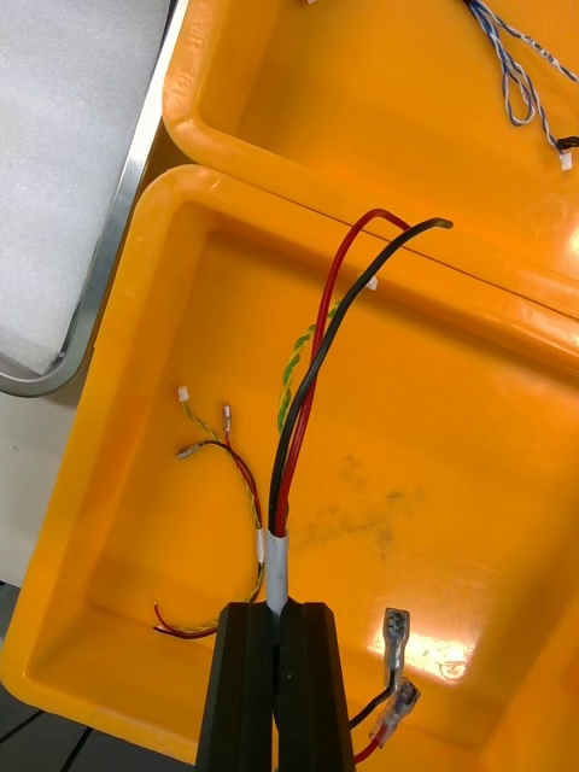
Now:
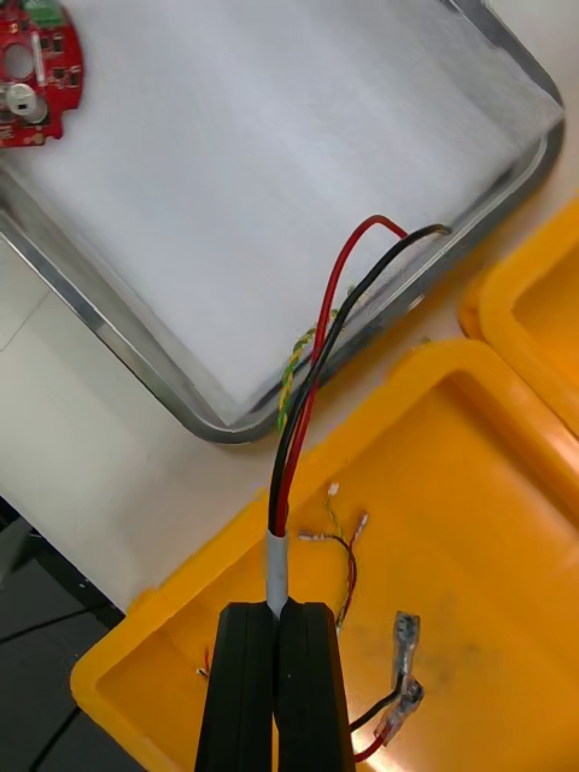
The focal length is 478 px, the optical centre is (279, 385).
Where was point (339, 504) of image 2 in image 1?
[199, 407]
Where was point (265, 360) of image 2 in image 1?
[58, 297]
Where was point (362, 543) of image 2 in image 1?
[239, 438]
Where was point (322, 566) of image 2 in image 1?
[215, 475]
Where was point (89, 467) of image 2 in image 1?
out of view
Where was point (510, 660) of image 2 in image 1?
[438, 489]
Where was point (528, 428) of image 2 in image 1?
[277, 230]
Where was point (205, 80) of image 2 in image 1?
out of view
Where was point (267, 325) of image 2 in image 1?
[42, 263]
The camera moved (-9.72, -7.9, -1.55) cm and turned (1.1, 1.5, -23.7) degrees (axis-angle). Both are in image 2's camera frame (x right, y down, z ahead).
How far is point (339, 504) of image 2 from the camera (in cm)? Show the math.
In image 1: (199, 407)
Lens distortion: small
Corrected for the turn = (199, 407) rotated by (-1.1, -1.5, 23.7) degrees = (182, 379)
Shift in x = 182 - 339 = -157 px
Pixels from centre = 182 - 279 = -97 px
Depth = (focal length * move right - pixels from centre * move ahead) / shift = (478 * (-9.72) - (-97) * (-1.55)) / (-157) = (-4646.16 - 150.35) / (-157) = -4796.51 / (-157) = 30.6 cm
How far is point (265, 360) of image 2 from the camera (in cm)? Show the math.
In image 1: (58, 297)
Lens distortion: small
Corrected for the turn = (58, 297) rotated by (-1.1, -1.5, 23.7) degrees = (97, 221)
Shift in x = 97 - 265 = -168 px
Pixels from centre = 97 - 279 = -182 px
Depth = (focal length * move right - pixels from centre * move ahead) / shift = (478 * (-9.72) - (-182) * (-1.55)) / (-168) = (-4646.16 - 282.1) / (-168) = -4928.26 / (-168) = 29.3 cm
